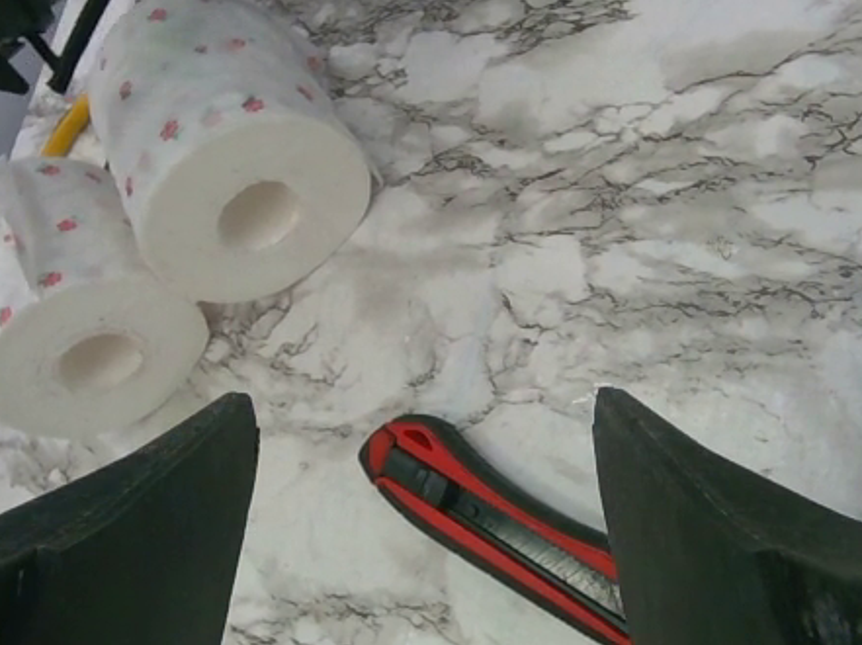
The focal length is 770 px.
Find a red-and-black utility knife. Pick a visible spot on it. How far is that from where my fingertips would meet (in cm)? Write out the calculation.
Where the fingertips would meet: at (421, 410), depth ≈ 14.9 cm
Red-and-black utility knife: at (423, 466), depth ≈ 30.7 cm
Ahead = object depth − fingertip depth = 30.7 − 14.9 = 15.8 cm
Right of the fingertips ≈ -0.6 cm
Down from the fingertips ≈ 4.3 cm
Distance = √(ahead² + right² + down²) = √(15.8² + (-0.6)² + 4.3²) = 16.4 cm
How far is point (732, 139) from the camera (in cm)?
29.0
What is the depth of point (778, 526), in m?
0.080
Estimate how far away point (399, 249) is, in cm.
37.0
